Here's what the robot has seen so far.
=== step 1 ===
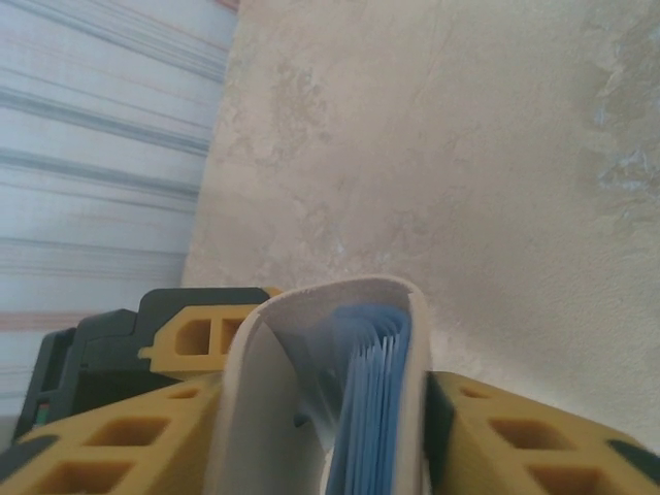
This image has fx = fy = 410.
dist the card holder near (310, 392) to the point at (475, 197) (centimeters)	17.1
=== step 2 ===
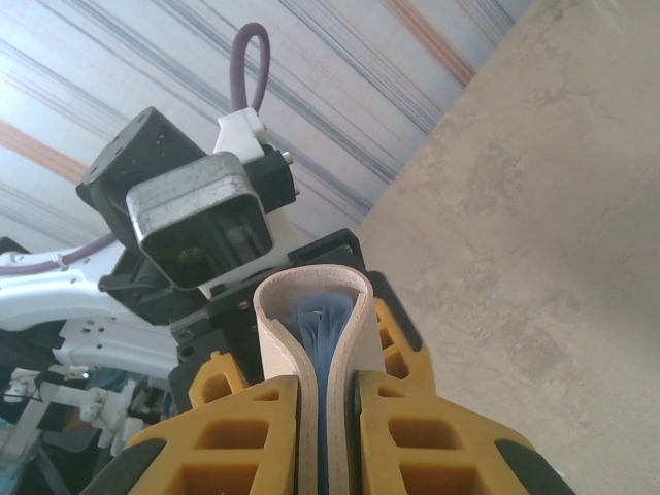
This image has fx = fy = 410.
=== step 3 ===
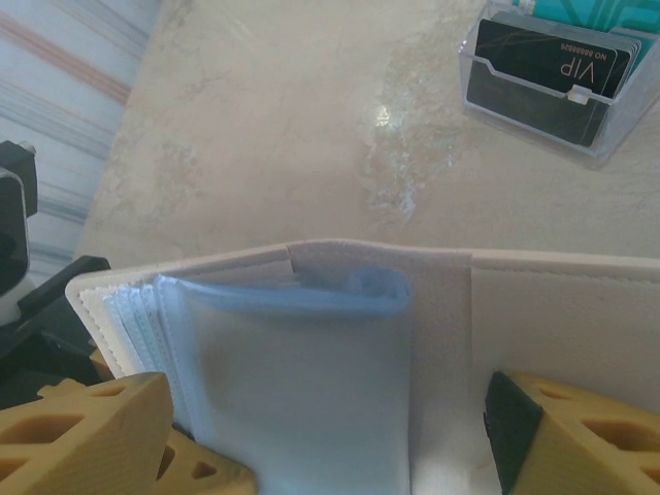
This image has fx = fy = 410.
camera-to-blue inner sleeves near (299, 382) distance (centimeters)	10.0
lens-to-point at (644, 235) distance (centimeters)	22.0
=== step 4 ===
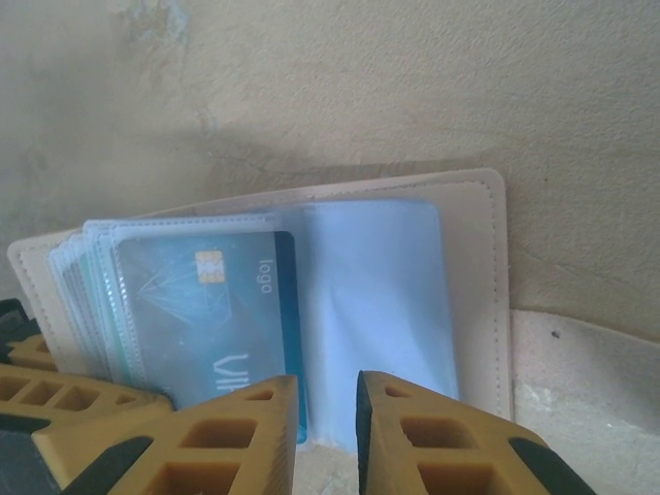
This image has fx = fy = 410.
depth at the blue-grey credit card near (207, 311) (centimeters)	12.9
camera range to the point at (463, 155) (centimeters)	11.9
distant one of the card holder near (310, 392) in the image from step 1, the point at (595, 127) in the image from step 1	point at (595, 127) in the image from step 1
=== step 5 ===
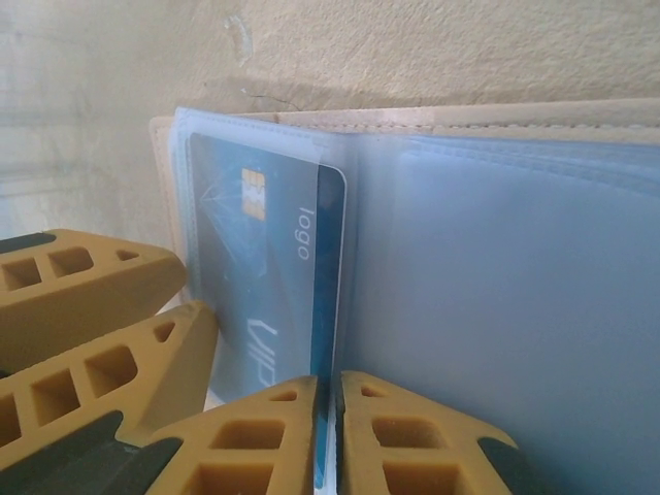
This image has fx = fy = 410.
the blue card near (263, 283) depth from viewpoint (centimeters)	10.9
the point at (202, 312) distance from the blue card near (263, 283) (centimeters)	2.1
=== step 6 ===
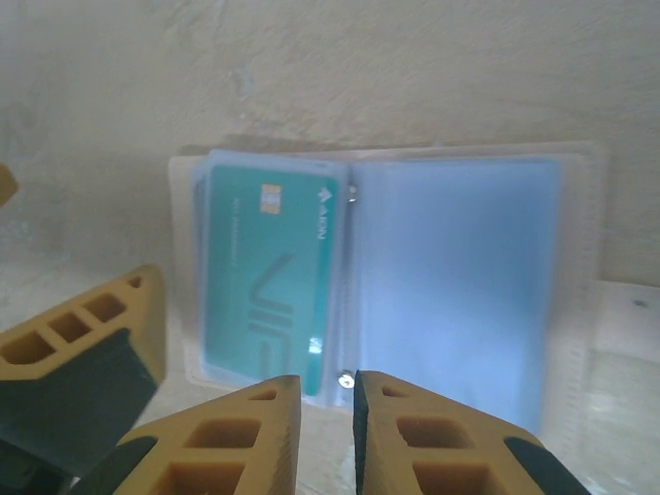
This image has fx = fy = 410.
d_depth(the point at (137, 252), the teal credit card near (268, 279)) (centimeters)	4.1
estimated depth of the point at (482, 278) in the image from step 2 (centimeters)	45.3
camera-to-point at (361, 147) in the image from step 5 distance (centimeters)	8.2
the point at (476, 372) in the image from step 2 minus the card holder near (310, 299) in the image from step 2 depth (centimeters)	29.2
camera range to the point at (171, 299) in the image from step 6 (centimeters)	19.6
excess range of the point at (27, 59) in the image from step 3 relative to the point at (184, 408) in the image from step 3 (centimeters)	48.0
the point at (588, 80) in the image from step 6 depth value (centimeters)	11.7
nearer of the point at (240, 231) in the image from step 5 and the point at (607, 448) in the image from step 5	point at (607, 448) in the image from step 5
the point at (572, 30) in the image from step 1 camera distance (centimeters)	20.9
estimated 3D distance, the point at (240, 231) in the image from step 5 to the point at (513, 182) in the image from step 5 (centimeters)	7.3
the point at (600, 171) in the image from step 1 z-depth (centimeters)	19.3
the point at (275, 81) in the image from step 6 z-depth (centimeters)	15.8
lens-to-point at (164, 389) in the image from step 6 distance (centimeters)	20.7
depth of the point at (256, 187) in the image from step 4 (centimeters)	16.1
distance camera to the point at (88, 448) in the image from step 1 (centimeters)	6.1
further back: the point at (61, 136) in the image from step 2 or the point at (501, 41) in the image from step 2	point at (501, 41) in the image from step 2
